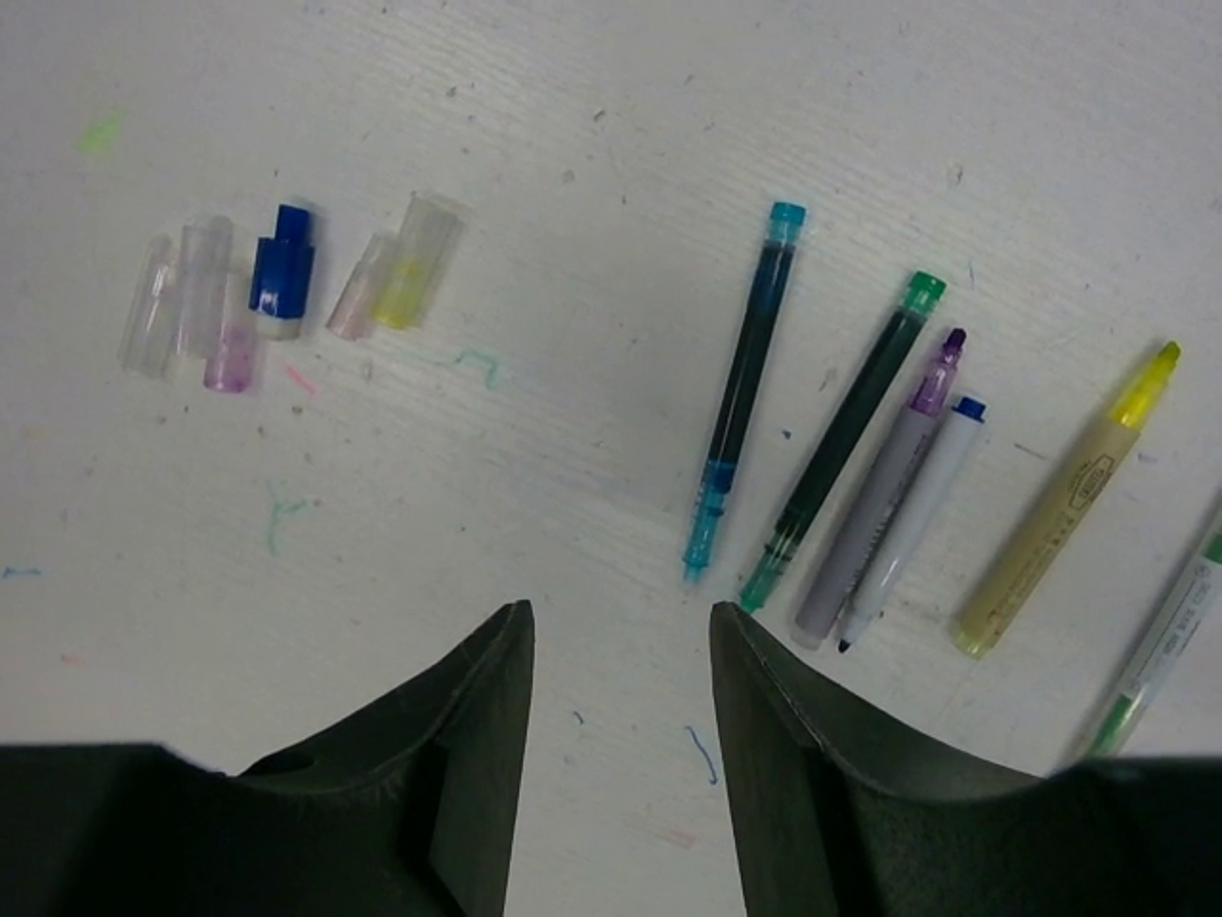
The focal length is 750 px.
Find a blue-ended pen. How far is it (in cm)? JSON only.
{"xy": [787, 218], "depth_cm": 20.7}
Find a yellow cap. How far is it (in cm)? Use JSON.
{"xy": [1131, 411], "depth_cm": 20.8}
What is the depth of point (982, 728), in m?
0.244
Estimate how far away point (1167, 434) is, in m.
0.215
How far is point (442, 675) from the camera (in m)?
0.101
